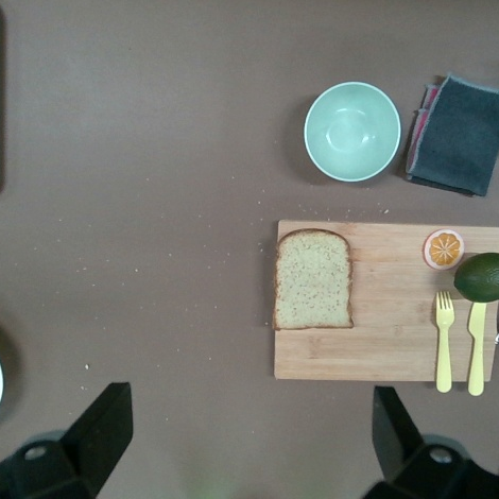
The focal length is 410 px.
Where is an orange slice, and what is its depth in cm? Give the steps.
Position in the image: (444, 246)
Endpoints: (424, 249), (464, 249)
Size in pixels = 464 − 424 = 40 px
Actual size ≈ 5.7 cm
Depth = focal length × actual size ÷ size in pixels = 410 × 5.7 ÷ 40 = 58.4 cm
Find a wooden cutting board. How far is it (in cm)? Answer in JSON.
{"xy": [390, 344], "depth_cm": 60.3}
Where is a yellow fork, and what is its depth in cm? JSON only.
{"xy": [444, 303], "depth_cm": 58.3}
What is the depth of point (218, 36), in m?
0.533
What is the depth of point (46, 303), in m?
0.602
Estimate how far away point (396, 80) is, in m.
0.545
